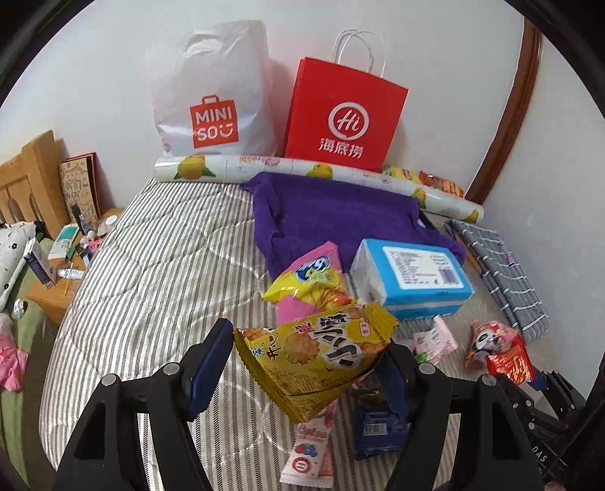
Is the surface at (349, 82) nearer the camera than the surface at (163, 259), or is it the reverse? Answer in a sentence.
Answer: Weighing the surface at (349, 82) against the surface at (163, 259) for camera distance, the nearer is the surface at (163, 259).
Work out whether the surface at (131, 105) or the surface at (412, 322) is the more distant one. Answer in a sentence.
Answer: From the camera's viewpoint, the farther of the surface at (131, 105) and the surface at (412, 322) is the surface at (131, 105).
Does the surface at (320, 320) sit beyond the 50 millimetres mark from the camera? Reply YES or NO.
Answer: YES
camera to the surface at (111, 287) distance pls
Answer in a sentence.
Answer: The photo places the surface at (111, 287) at a depth of 211 millimetres.
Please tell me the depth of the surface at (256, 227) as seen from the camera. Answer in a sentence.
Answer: Relative to the camera, the surface at (256, 227) sits at a depth of 275 millimetres.
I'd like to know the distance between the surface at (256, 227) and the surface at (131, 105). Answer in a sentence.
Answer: The real-world distance between the surface at (256, 227) and the surface at (131, 105) is approximately 517 millimetres.
